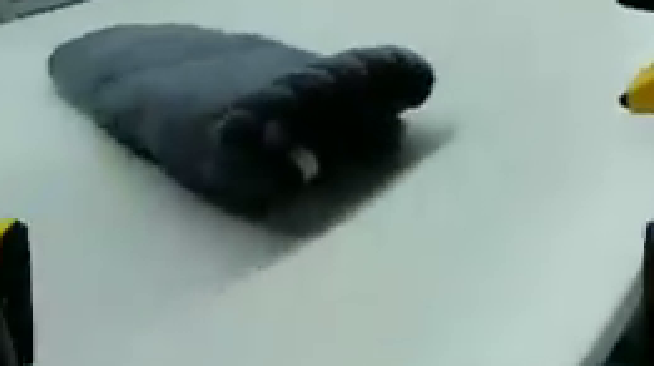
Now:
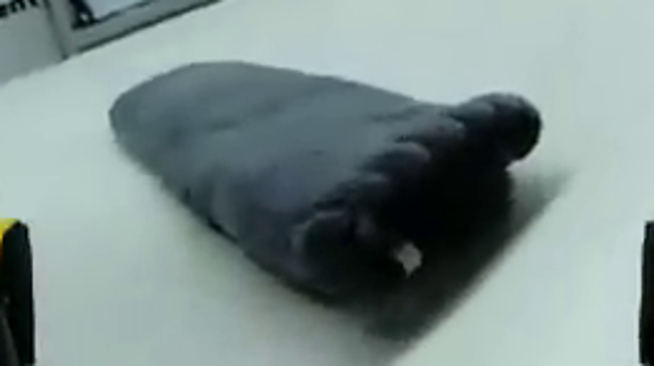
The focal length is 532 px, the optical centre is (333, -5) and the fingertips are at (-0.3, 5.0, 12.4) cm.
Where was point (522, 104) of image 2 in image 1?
[419, 61]
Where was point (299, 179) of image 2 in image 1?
[217, 94]
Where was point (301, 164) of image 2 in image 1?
[220, 86]
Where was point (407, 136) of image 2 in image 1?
[315, 65]
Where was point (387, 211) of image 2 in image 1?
[292, 121]
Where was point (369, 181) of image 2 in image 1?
[278, 94]
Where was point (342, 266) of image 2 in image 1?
[248, 165]
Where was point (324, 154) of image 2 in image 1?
[241, 79]
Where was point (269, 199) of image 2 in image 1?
[189, 110]
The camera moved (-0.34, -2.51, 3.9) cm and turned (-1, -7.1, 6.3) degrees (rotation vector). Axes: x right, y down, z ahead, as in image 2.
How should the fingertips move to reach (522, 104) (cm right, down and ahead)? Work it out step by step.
In image 1: (419, 61)
Lens distortion: too large to triangulate
Estimated depth ≈ 20.7 cm
Right of the camera ≈ 7.8 cm
Down from the camera ≈ 4.5 cm
Offset = (right, down, depth) - fingertips = (7.8, 4.5, 20.7) - (-0.3, 5.0, 12.4) = (8.1, -0.5, 8.3) cm
Would closing now pinch that exact spot? no
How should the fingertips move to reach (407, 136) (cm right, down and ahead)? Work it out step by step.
In image 1: (315, 65)
Lens distortion: small
Without the rotation = (315, 65) rotated by (1, 7.1, -6.3) degrees = (388, 54)
Shift in y = 54 - 136 = -82 px
Pixels from centre = 54 - (-5) = 59 px
Depth = (focal length * move down - pixels from centre * move ahead) / shift = (532 * (-2.51) - 59 * 3.9) / (-82) = (-1335.32 - 230.1) / (-82) = -1565.42 / (-82) = 19.1 cm
Right of the camera = (x - centre x) * depth / focal length = (407 - 333) * 19.1 / 532 = 2.7 cm
Down from the camera = (y - centre y) * depth / focal length = (136 - (-5)) * 19.1 / 532 = 5.1 cm
Offset = (right, down, depth) - fingertips = (2.7, 5.1, 19.1) - (-0.3, 5.0, 12.4) = (3.0, 0.1, 6.7) cm
Would closing now pinch that exact spot? no
